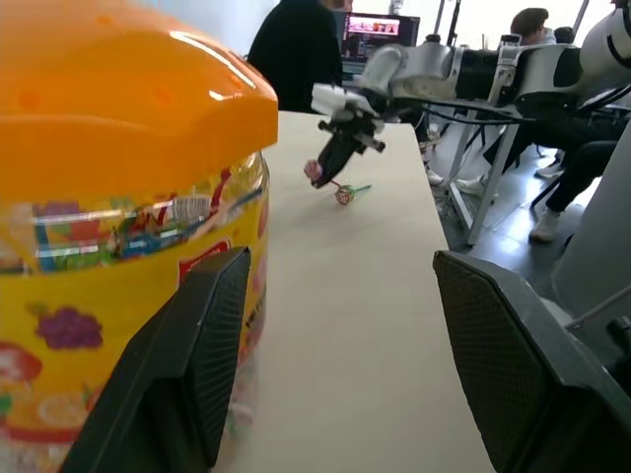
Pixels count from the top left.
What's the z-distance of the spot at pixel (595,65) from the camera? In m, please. 0.359 metres.
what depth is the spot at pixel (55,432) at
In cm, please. 13.9 centimetres.
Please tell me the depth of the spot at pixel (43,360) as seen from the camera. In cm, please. 12.2 centimetres.
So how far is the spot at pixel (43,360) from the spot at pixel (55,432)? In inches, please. 1.4 inches.
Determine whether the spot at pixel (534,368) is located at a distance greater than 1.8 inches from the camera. Yes.
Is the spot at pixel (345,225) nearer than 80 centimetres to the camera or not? Yes.
